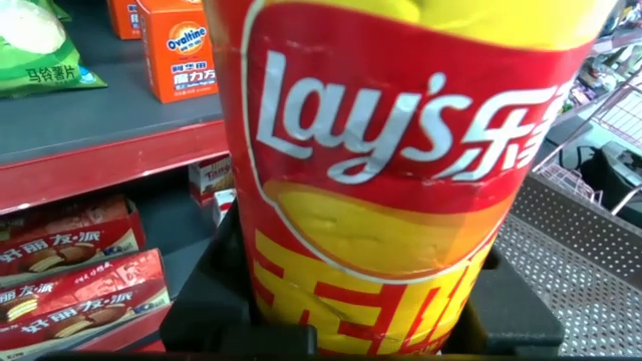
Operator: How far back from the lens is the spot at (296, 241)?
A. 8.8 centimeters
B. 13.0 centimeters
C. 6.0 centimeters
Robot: C. 6.0 centimeters
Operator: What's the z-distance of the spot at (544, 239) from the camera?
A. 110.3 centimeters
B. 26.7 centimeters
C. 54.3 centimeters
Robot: C. 54.3 centimeters
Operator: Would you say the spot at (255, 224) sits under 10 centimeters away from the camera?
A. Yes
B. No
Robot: A. Yes
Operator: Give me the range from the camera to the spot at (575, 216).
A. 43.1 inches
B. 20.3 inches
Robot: B. 20.3 inches
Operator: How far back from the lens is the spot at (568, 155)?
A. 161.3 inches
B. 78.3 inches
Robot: B. 78.3 inches
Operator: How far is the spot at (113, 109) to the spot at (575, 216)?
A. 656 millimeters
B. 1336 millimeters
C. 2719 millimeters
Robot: A. 656 millimeters
